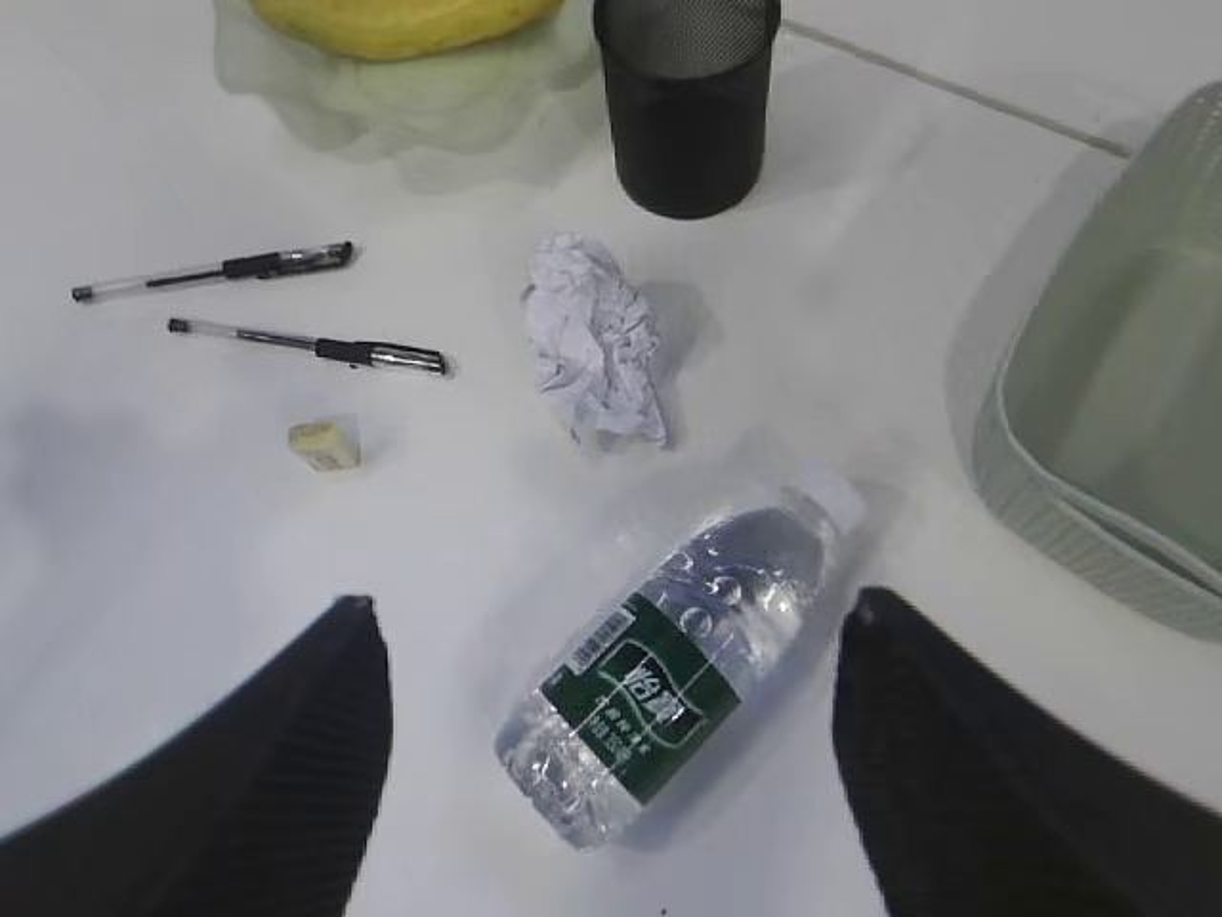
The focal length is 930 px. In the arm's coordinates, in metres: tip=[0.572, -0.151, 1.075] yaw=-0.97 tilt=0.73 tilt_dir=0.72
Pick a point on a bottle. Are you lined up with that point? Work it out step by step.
Bottle: at (669, 677)
Spot straight below the gripper: (659, 677)
Gap right in the image ≈ 0.004 m
Gap up in the image ≈ 0.000 m
Image right, in the arm's axes = (cos(yaw), sin(yaw)) = (cos(-0.97), sin(-0.97)) = (0.565, -0.825)
Image up, in the arm's axes = (-sin(yaw), cos(yaw)) = (0.825, 0.565)
Move = gap right × image right + gap up × image up = 0.004 × (0.565, -0.825) + 0.000 × (0.825, 0.565) = (0.002, -0.003) m
Goal = tip + move = (0.572, -0.151) + (0.002, -0.003) = (0.574, -0.154) m
Distance to move = √(0.002² + (-0.003)²) = 0.004 m
Lined up (within 0.02 m)? 0.004 < 0.02, so yes
